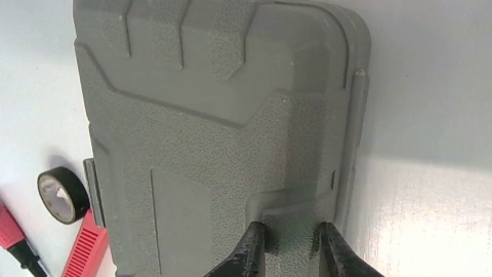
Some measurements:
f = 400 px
Question: Looking at this photo directly, which side of the picture is the black tape roll on, right or left?
Answer: Left

Question: Compared with panning left, does panning the camera right carry more or less chance of the black tape roll blocking the middle of the view?
Answer: Less

